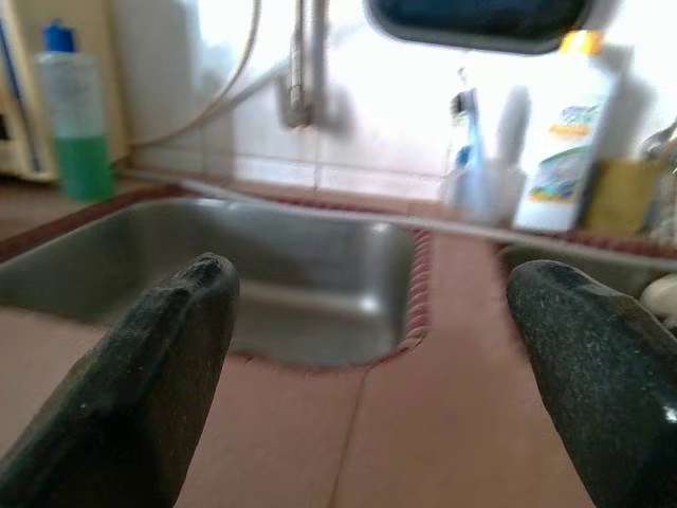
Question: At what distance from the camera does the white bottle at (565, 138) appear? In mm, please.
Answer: about 476mm

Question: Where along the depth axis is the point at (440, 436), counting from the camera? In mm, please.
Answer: about 225mm

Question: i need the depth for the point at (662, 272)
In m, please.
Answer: about 0.496m

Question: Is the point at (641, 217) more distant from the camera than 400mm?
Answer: yep

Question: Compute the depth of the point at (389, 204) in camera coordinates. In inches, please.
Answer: about 23.4in

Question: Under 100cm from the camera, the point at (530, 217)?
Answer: yep

